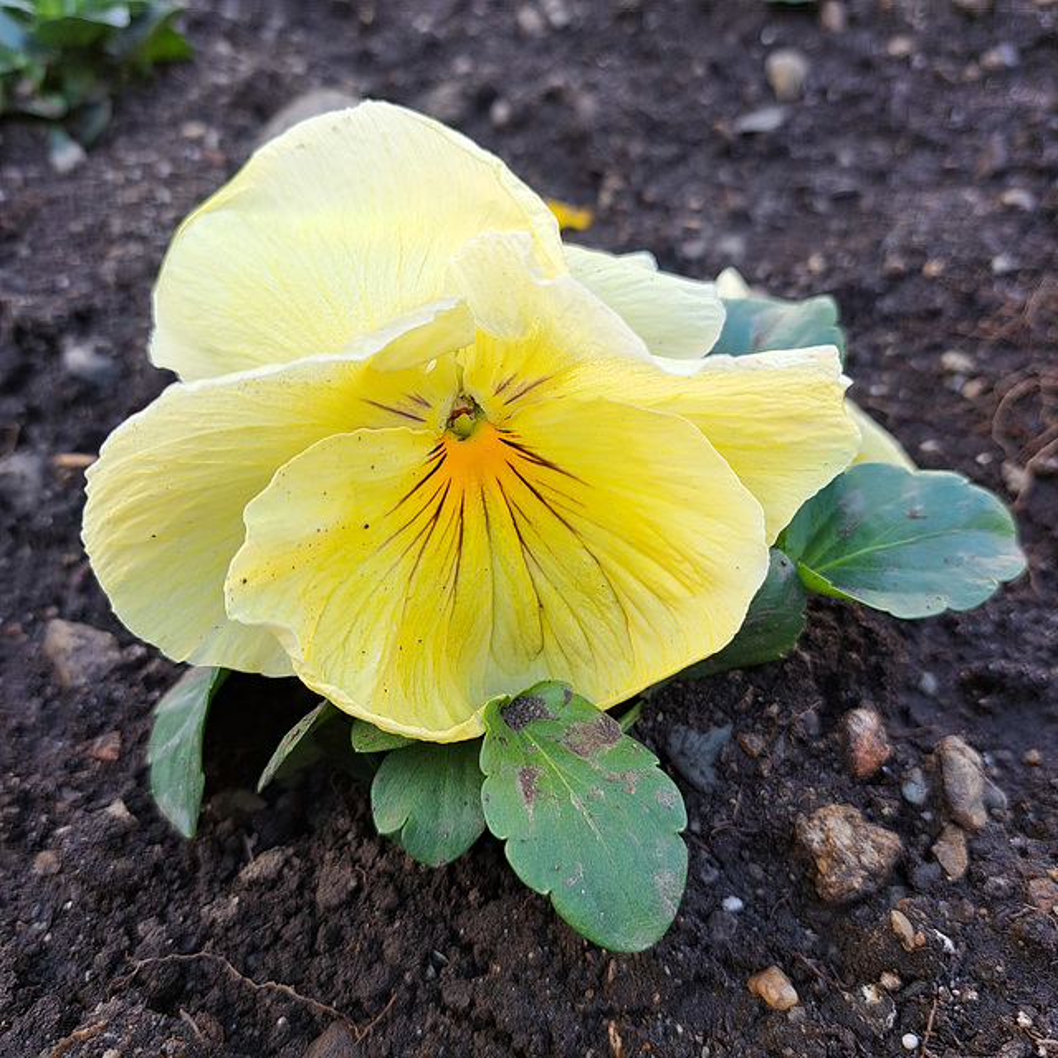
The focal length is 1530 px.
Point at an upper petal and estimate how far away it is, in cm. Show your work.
Position in the image: (333, 238)
Edges: (157, 321), (501, 162)
Size in the image = √((501 − 157)² + (321 − 162)²) = 379 px
Physical size ≈ 3.7 cm
Distance from the camera = focal length × physical size ÷ size in the image = 1530 × 3.7 ÷ 379 = 14.9 cm
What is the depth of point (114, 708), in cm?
18.4
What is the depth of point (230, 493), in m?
0.15
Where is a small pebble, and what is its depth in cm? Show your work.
Position in the image: (847, 852)
Edges: (797, 817), (885, 880)
Size in the image = √((885 − 797)² + (880 − 817)²) = 108 px
Physical size ≈ 1.1 cm
Distance from the camera = focal length × physical size ÷ size in the image = 1530 × 1.1 ÷ 108 = 15.6 cm
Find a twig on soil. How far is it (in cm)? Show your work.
Position in the image: (260, 989)
Edges: (134, 959), (379, 1019)
Size in the image = √((379 − 134)² + (1019 − 959)²) = 252 px
Physical size ≈ 2.6 cm
Distance from the camera = focal length × physical size ÷ size in the image = 1530 × 2.6 ÷ 252 = 15.8 cm
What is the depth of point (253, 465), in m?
0.15
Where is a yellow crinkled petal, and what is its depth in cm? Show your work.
Position in the image: (501, 559)
Edges: (228, 594), (759, 534)
Size in the image = √((759 − 228)² + (594 − 534)²) = 534 px
Physical size ≈ 5.2 cm
Distance from the camera = focal length × physical size ÷ size in the image = 1530 × 5.2 ÷ 534 = 14.9 cm
